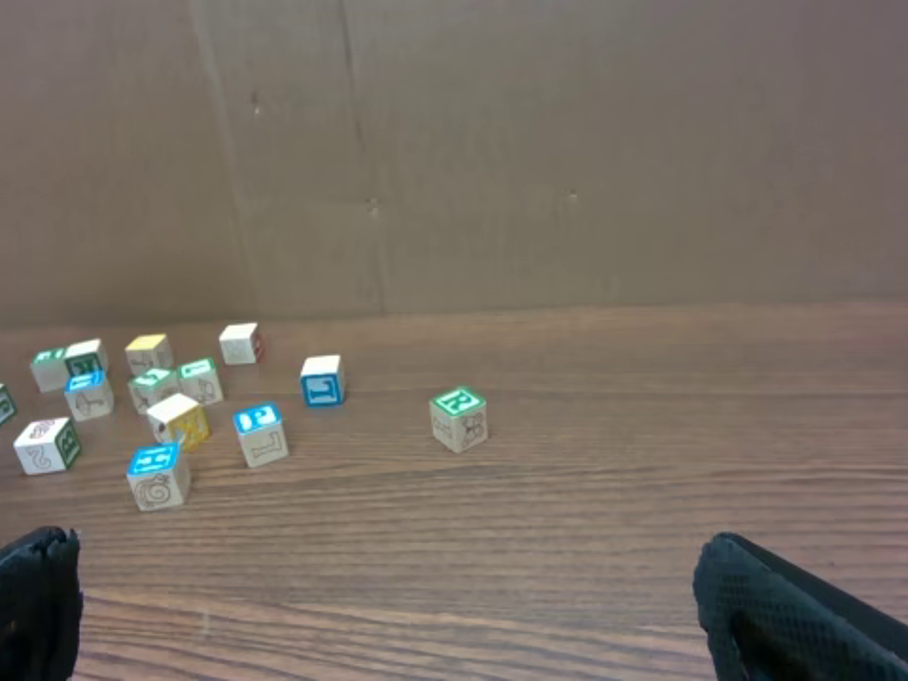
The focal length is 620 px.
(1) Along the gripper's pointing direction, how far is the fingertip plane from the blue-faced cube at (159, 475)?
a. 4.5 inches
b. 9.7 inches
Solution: b
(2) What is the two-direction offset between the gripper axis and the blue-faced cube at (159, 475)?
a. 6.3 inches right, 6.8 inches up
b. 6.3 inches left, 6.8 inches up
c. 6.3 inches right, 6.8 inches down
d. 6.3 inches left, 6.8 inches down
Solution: d
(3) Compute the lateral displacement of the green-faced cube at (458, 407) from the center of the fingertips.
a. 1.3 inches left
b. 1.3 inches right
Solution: b
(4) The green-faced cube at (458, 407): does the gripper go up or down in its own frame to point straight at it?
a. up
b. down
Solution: b
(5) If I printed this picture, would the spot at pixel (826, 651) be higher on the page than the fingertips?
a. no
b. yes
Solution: a
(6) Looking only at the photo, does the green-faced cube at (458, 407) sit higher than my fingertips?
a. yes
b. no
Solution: a
